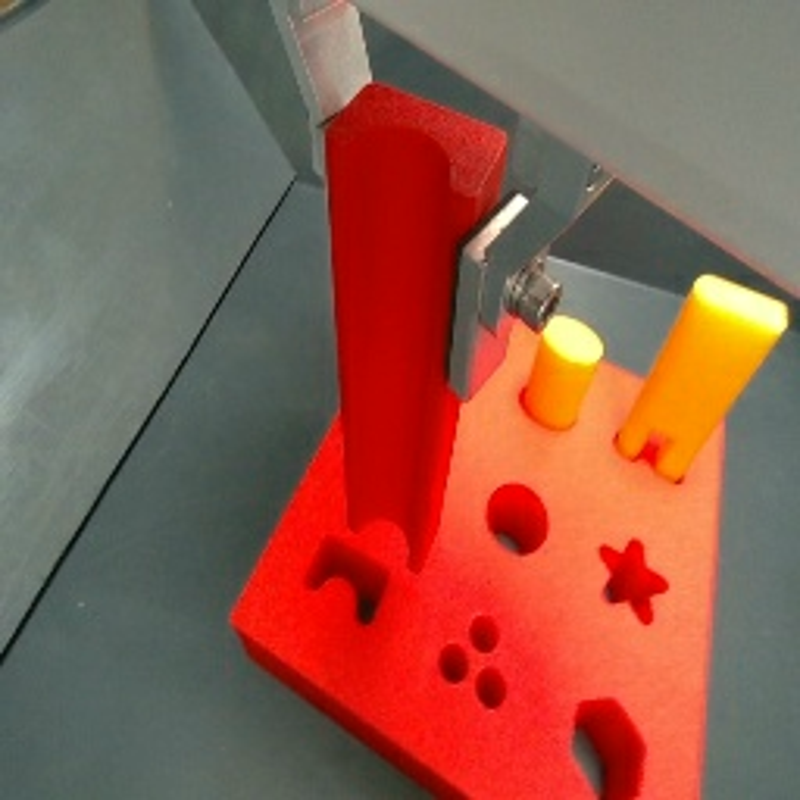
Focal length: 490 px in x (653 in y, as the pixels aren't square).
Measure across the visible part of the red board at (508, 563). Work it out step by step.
True span ≈ 25.0 cm
Edges: (267, 548), (713, 577)
Span in the image = √((713 − 267)² + (577 − 548)²) = 447 px
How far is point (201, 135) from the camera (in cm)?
44.3
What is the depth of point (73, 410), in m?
0.331
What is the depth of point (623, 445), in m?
0.303
